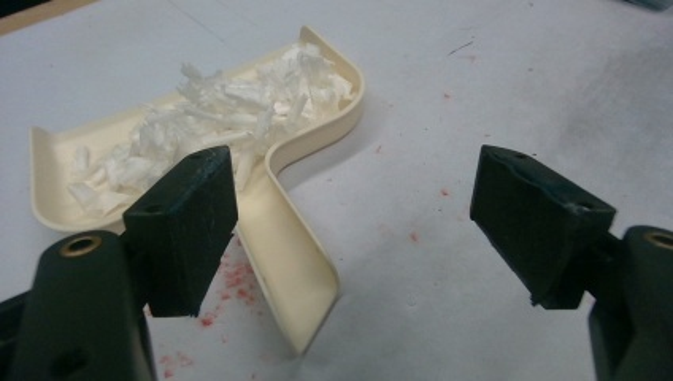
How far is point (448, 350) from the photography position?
0.127 meters

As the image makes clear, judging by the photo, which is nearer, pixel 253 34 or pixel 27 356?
pixel 27 356

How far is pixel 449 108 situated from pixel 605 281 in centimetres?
15.0

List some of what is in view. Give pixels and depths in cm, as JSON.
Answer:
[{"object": "cream dustpan", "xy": [334, 126], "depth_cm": 17.9}]

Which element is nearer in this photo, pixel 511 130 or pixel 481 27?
pixel 511 130

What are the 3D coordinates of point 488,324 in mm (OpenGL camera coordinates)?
(58, -51, -131)

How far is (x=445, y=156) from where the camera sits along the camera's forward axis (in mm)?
180

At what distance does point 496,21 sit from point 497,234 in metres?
0.221

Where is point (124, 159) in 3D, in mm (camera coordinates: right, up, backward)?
(-112, 17, -182)

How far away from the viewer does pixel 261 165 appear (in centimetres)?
18.5

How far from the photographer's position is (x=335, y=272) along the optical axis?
146 millimetres

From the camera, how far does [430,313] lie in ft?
0.443

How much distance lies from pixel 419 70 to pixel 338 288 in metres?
0.153

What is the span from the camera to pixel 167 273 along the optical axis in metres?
0.075

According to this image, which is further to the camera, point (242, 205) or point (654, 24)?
point (654, 24)

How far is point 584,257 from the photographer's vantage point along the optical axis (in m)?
0.071

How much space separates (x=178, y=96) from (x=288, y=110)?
0.297 ft

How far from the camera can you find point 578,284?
73 millimetres
